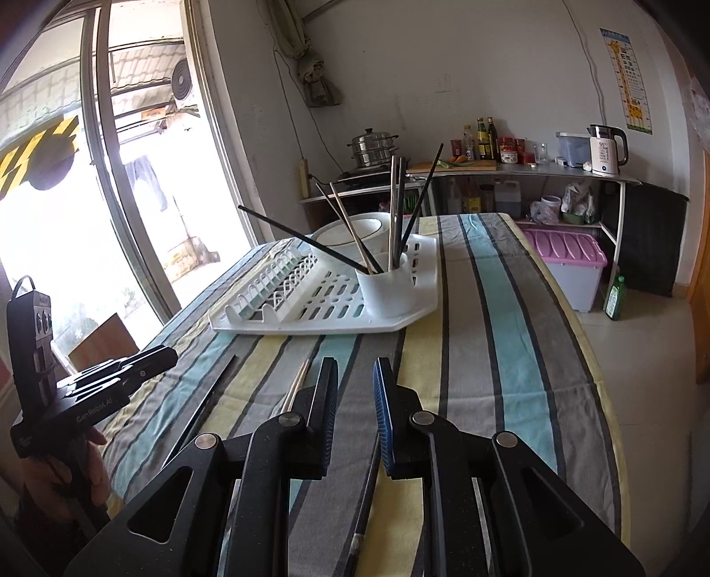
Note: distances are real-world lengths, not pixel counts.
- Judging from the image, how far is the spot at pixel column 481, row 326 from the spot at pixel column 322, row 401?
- roughly 25.9cm
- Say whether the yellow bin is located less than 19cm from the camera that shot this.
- No yellow bin in view, so I can't say.
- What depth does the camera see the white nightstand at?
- No white nightstand in view, so I can't say.
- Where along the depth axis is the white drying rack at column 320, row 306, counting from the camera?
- Close to 40.7cm.
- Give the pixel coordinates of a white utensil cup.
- column 387, row 291
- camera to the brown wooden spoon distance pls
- I'd need a view that shows the brown wooden spoon, and this one doesn't.
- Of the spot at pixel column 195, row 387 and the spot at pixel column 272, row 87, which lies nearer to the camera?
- The spot at pixel column 195, row 387, by the look of it.
